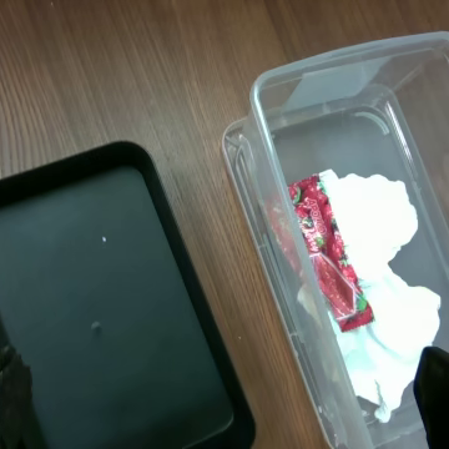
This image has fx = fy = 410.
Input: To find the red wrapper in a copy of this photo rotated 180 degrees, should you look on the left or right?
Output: left
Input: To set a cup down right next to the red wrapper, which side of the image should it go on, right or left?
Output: right
